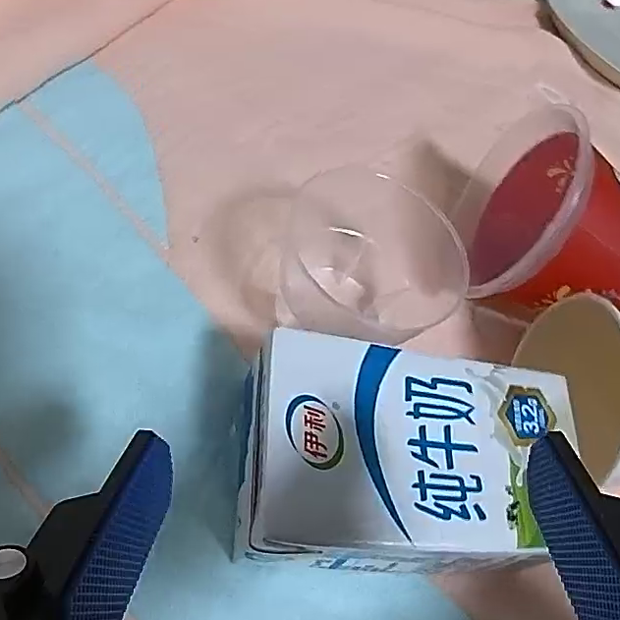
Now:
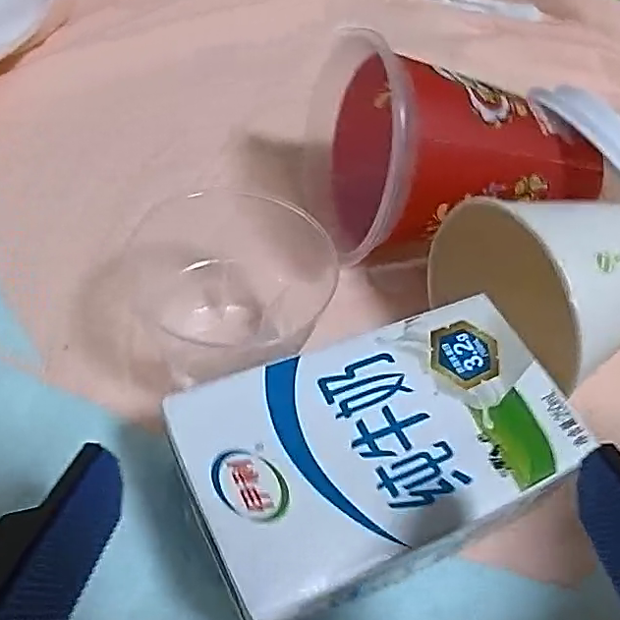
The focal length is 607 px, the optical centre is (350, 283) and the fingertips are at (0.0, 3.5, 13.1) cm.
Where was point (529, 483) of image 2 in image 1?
[525, 545]
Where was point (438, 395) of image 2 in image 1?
[492, 438]
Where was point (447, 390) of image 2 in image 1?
[501, 438]
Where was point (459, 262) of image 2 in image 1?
[554, 341]
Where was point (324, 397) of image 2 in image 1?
[405, 393]
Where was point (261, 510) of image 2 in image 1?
[315, 455]
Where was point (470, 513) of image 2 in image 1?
[470, 543]
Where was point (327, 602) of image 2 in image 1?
[319, 555]
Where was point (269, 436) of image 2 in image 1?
[347, 401]
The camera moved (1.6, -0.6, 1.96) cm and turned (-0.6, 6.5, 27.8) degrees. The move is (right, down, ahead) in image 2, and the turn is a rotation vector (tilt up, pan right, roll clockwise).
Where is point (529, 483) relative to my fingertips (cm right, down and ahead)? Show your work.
Same point in image 1: (525, 545)
Lens distortion: noticeable, but triangulation still works here
With the camera's turn undone = (525, 545) rotated by (0.6, -6.5, -27.8) degrees = (550, 437)
Shift in y = 437 - 483 = -46 px
Pixels from centre = 437 - 283 = 154 px
Depth = (focal length * move down - pixels from centre * move ahead) / shift = (607 * (-0.6) - 154 * 1.96) / (-46) = (-364.2 - 301.84) / (-46) = -666.04 / (-46) = 14.5 cm
Right of the camera: about 4.6 cm
Down from the camera: about 5.1 cm
From the fingertips = (right, down, depth) - fingertips = (4.6, 5.1, 14.5) - (0.0, 3.5, 13.1) = (4.6, 1.6, 1.4) cm
Is that point where the fingertips would close? no
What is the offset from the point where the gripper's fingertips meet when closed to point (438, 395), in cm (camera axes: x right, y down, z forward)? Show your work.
Same point in image 1: (492, 438)
Lens distortion: too large to triangulate
Depth by eye: about 16.2 cm
Right of the camera = (x - centre x) * depth / focal length = (438 - 350) * 16.2 / 607 = 2.3 cm
Down from the camera = (y - centre y) * depth / focal length = (395 - 283) * 16.2 / 607 = 3.0 cm
From the fingertips = (right, down, depth) - fingertips = (2.3, 3.0, 16.2) - (0.0, 3.5, 13.1) = (2.3, -0.5, 3.1) cm
Is that point where the fingertips would close? no
